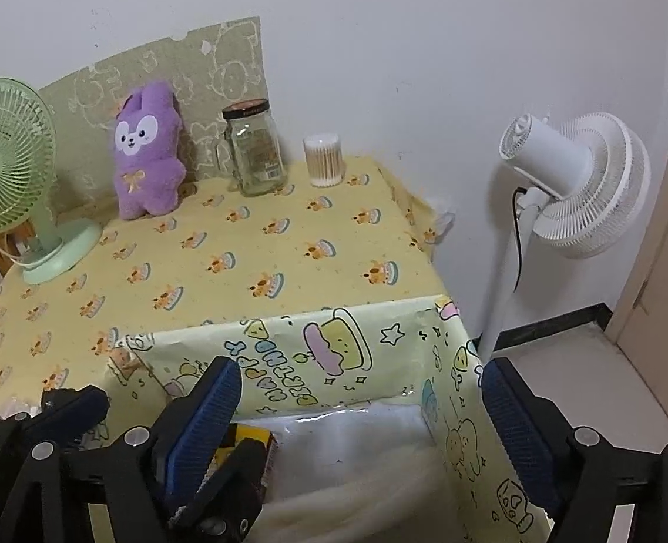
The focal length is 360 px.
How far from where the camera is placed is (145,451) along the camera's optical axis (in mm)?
69

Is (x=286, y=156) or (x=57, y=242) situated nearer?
(x=57, y=242)

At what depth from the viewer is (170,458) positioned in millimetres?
69

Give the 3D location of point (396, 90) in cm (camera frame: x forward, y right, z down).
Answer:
(57.3, 10.6, -31.8)

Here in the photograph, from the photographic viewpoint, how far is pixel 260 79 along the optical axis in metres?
0.539

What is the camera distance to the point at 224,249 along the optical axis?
1.407 ft

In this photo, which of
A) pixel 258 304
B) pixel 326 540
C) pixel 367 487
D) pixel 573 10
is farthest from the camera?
pixel 573 10

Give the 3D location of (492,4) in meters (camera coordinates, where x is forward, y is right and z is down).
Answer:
(0.476, 0.275, -0.482)

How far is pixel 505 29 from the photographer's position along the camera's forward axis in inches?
19.89

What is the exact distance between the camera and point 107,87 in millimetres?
491

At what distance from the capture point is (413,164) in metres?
0.664

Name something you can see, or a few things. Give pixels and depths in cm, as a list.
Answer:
- paper-lined box (305, 349): 19.2 cm

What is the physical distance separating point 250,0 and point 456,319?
22.51 inches

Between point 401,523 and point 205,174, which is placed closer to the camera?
point 401,523

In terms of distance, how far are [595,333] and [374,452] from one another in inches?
50.75

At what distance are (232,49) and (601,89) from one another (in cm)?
77.1

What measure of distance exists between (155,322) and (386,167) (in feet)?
1.632

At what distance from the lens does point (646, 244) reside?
31.91 inches
